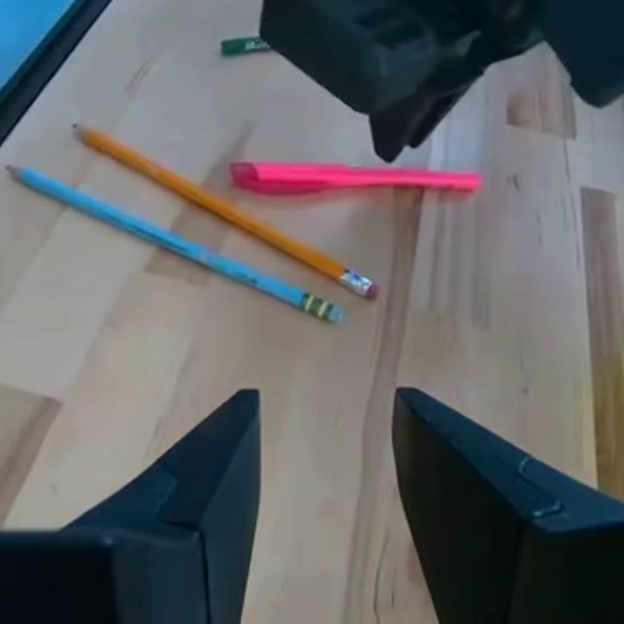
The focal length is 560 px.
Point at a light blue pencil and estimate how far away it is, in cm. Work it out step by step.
Location: (92, 207)
Opposite edges: (8, 168), (341, 317)
Size in the image = √((341 − 8)² + (317 − 168)²) = 365 px
True size ≈ 18.8 cm
Depth = focal length × true size / size in the image = 560 × 18.8 / 365 = 28.8 cm
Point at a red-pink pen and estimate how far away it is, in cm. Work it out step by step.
Location: (273, 179)
Opposite edges: (233, 178), (481, 178)
Size in the image = 481 − 233 = 248 px
True size ≈ 13.6 cm
Depth = focal length × true size / size in the image = 560 × 13.6 / 248 = 30.7 cm
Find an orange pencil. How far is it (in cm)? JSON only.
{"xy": [92, 137], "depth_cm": 30.6}
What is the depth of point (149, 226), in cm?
27.6
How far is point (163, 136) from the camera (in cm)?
31.5
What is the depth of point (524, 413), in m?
0.244
